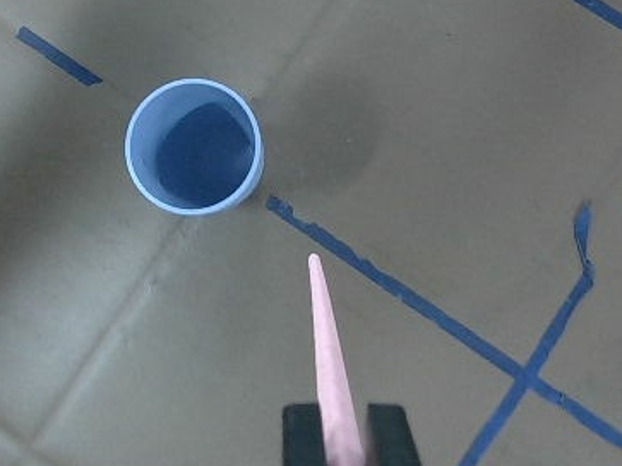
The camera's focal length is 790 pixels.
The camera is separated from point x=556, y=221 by 539 millimeters.
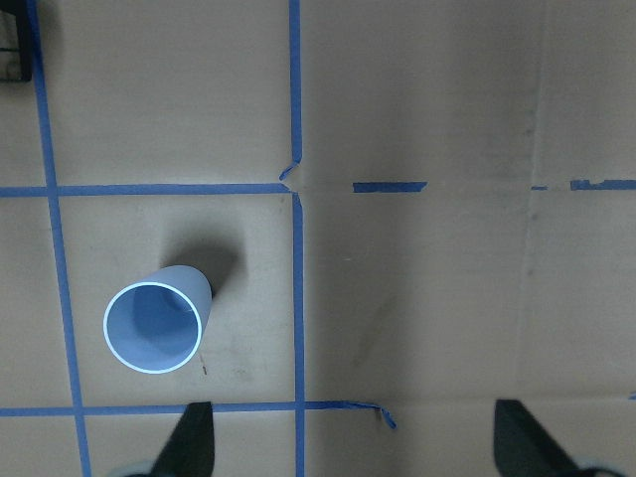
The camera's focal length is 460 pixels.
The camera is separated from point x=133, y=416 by 503 millimeters.
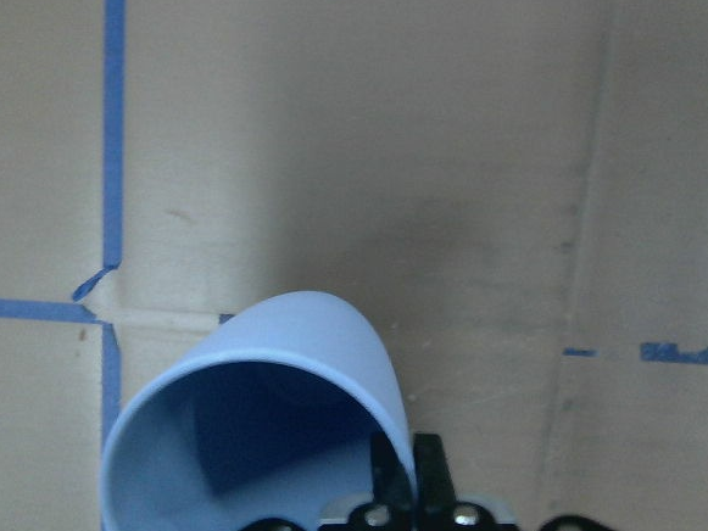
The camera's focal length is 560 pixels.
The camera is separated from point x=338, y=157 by 279 millimeters.
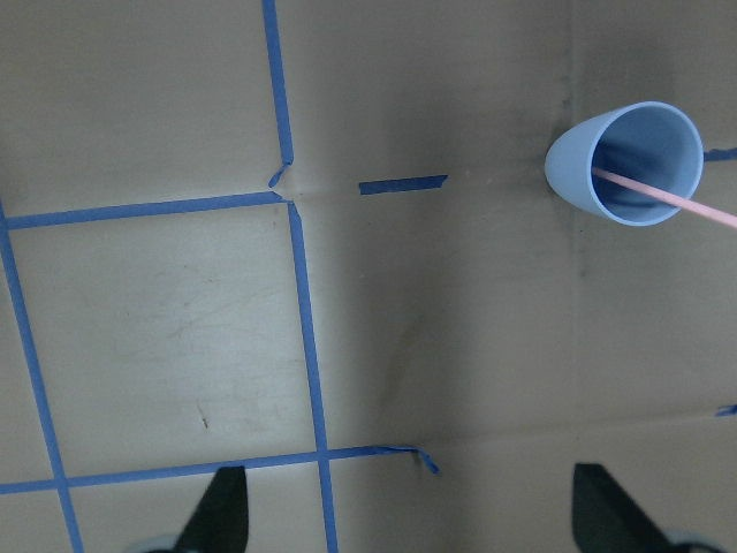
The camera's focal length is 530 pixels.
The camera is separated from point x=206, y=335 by 463 millimeters.
